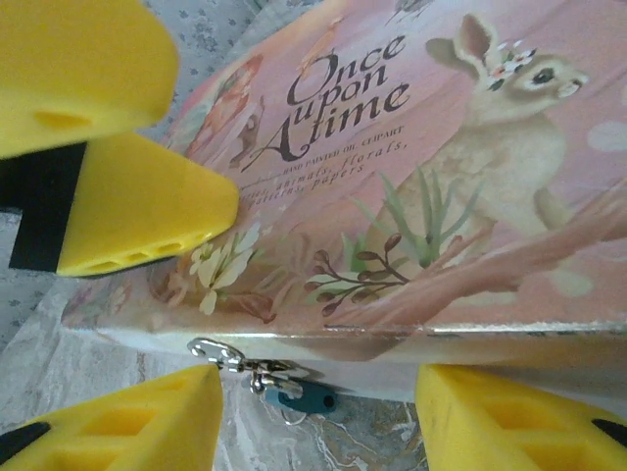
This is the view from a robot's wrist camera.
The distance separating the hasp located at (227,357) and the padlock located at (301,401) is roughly 46 mm.
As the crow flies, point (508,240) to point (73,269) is 129 mm.
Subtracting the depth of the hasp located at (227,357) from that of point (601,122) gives -48 mm.
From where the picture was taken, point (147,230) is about 126 mm away.
